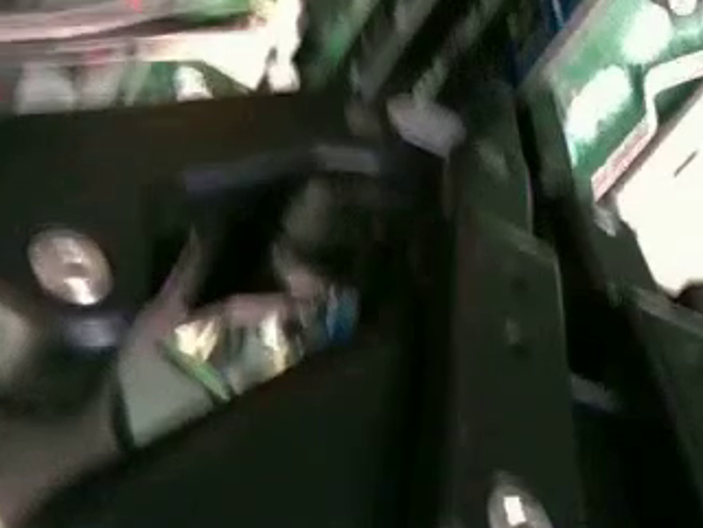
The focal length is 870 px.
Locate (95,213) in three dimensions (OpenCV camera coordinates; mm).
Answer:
(-24, -5, 83)

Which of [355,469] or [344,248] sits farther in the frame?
[344,248]

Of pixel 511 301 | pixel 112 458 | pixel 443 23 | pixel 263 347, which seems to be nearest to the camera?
pixel 112 458

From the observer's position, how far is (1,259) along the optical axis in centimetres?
7.4

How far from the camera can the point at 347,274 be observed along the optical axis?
0.389 feet

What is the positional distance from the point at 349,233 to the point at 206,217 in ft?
0.07

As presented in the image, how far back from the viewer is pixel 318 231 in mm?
116

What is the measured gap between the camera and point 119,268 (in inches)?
3.12

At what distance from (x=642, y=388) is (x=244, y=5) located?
8.7 cm

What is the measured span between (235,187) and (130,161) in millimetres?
13

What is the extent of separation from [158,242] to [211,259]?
2.0cm

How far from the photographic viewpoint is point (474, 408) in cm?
7.5

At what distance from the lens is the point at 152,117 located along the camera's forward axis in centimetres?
9.9

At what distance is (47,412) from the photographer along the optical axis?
0.08 meters

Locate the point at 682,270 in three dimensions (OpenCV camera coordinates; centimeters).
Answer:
(7.2, 0.2, 18.6)

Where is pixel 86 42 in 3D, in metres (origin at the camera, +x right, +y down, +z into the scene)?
(-0.038, -0.031, 0.124)

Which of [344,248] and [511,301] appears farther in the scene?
[344,248]

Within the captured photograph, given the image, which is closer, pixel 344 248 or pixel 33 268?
pixel 33 268

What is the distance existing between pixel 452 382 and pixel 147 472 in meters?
0.03

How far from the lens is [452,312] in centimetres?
8.6

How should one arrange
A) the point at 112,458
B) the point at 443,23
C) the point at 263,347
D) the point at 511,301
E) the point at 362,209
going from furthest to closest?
the point at 263,347
the point at 443,23
the point at 362,209
the point at 511,301
the point at 112,458

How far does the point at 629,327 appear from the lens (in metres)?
0.10

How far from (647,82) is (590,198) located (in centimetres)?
4.8
